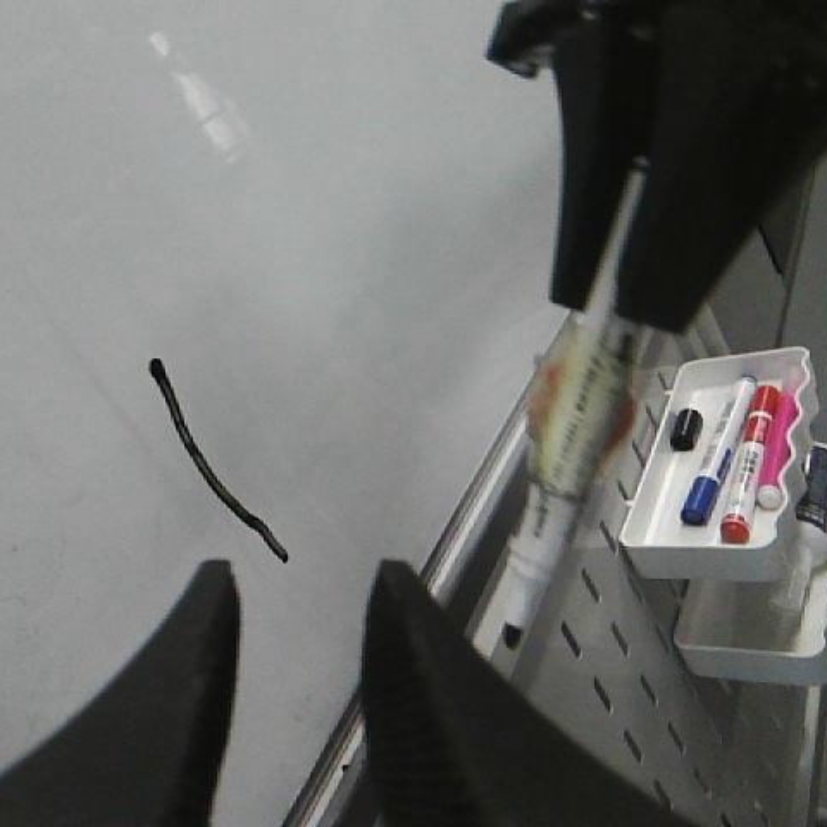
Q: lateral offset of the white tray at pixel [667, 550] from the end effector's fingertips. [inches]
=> Right: 8.6 inches
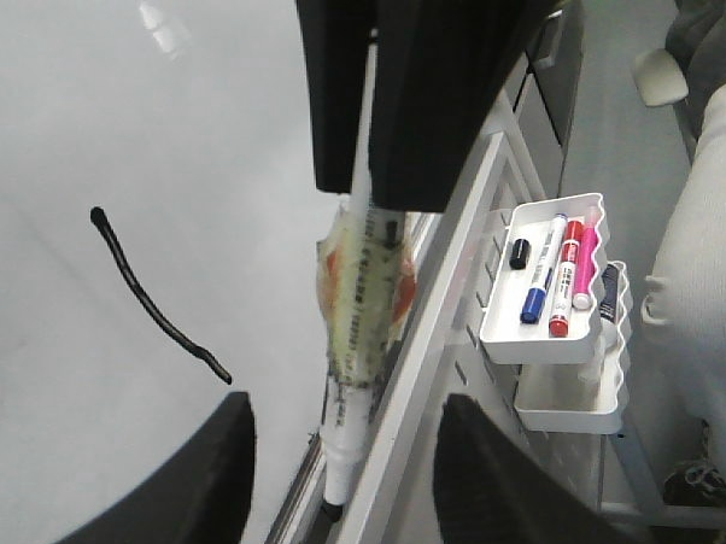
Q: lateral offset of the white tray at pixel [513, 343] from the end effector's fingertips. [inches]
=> Right: 5.4 inches
